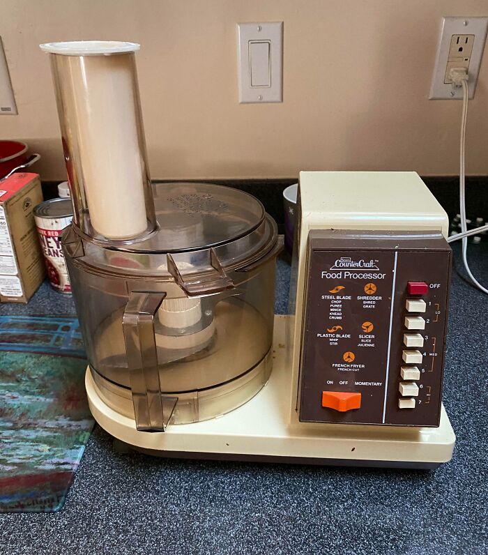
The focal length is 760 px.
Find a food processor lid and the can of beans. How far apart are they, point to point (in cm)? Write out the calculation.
Food processor lid: pixel (187, 239), depth ≈ 68.3 cm
Can of beans: pixel (51, 239), depth ≈ 90.8 cm
Difference across the image ≈ 18.0 cm
Depth difference = 90.8 - 68.3 = 22.5 cm
Total distance = √(difference across the image² + depth difference²) = √(18.0² + 22.5²) = 28.8 cm
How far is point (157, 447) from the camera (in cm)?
70.0
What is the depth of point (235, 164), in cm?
99.0
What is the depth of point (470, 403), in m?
0.763
